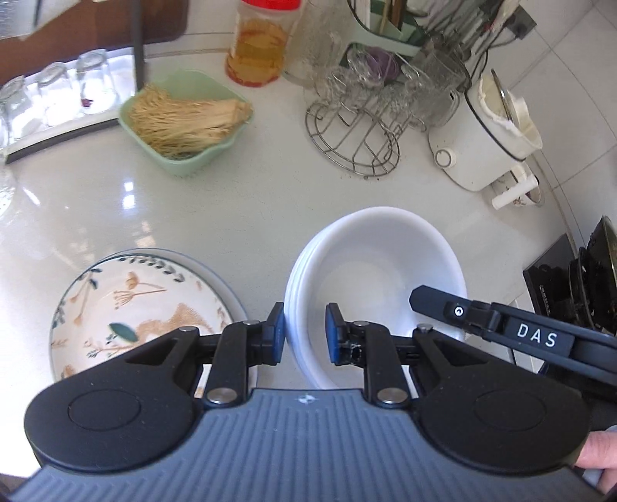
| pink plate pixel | No pink plate visible. |
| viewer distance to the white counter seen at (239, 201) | 13.1 inches. |
